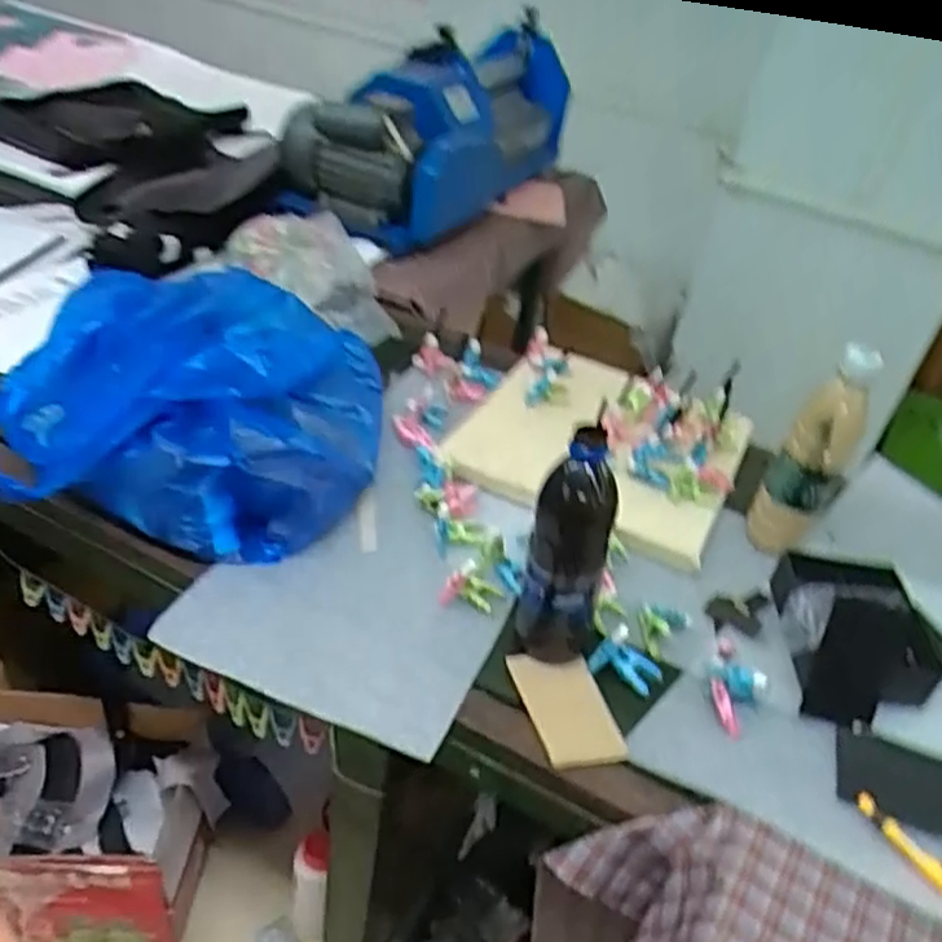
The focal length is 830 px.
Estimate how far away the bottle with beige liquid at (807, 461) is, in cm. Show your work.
Opposite edges: (878, 350), (762, 551)
Real span ~ 23.5 cm
Span in the image = sqrt((878 - 762)**2 + (551 - 350)**2) = 232 px
Distance = focal length * real span / span in the image = 830 * 23.5 / 232 = 84.1 cm
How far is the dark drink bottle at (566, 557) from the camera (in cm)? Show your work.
Opposite edges: (594, 424), (543, 662)
Real span ~ 19.7 cm
Span in the image = sqrt((594 - 543)**2 + (662 - 424)**2) = 243 px
Distance = focal length * real span / span in the image = 830 * 19.7 / 243 = 67.3 cm
